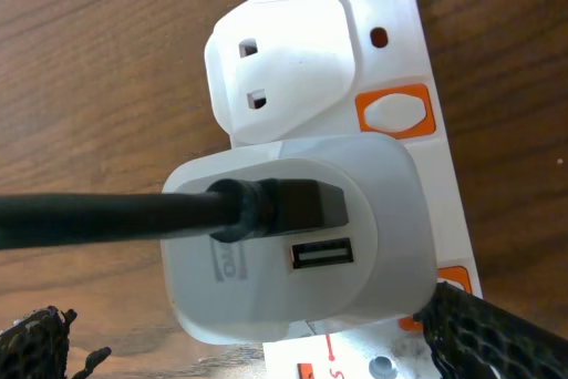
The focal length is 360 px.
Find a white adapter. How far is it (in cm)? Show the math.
Location: (249, 297)
Edge pixels: (162, 258), (428, 218)
Size in the image = √((428 − 162)² + (258 − 218)²) = 269 px
Physical size ≈ 6.5 cm
Distance from the camera = focal length × physical size ÷ size in the image = 360 × 6.5 ÷ 269 = 8.7 cm
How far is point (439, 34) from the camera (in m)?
0.123
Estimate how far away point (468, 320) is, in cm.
7.7
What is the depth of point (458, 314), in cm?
8.0
